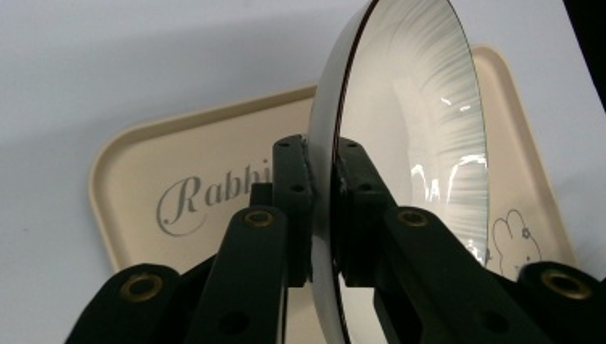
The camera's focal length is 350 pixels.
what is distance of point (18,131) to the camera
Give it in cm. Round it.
I'd say 17 cm.
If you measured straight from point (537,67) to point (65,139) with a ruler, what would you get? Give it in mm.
About 452 mm apart.
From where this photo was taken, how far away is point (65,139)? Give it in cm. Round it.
Its depth is about 18 cm.
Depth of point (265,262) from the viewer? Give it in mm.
I'd say 62 mm.
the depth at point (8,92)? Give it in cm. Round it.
Point (8,92) sits about 17 cm away.
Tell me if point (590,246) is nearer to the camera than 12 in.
Nope
